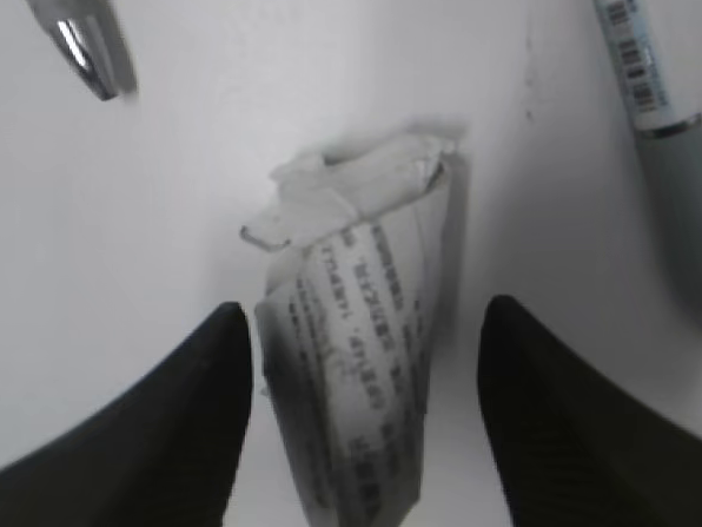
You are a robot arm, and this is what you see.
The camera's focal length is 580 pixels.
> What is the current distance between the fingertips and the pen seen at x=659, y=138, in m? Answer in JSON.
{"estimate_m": 0.069}
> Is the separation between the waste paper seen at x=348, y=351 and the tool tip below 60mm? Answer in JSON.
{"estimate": true}
